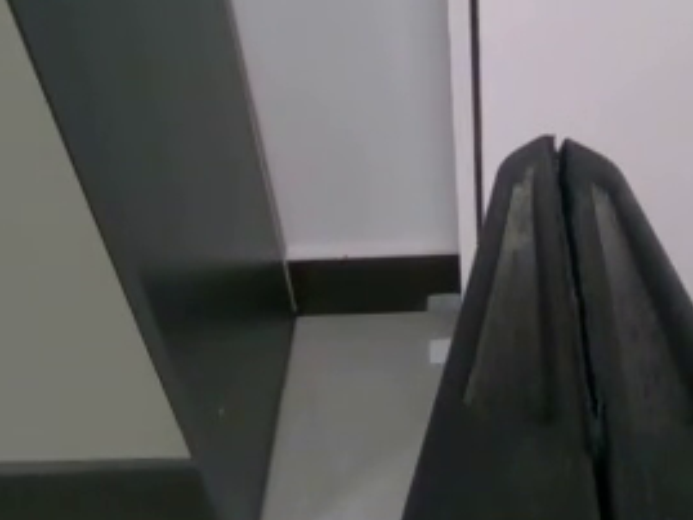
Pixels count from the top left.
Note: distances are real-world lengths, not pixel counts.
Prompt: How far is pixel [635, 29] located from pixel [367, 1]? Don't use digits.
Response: three hundred thirty-nine millimetres

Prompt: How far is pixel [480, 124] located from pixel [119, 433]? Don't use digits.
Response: three hundred twenty-eight millimetres

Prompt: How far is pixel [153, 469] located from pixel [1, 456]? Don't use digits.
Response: ninety-six millimetres

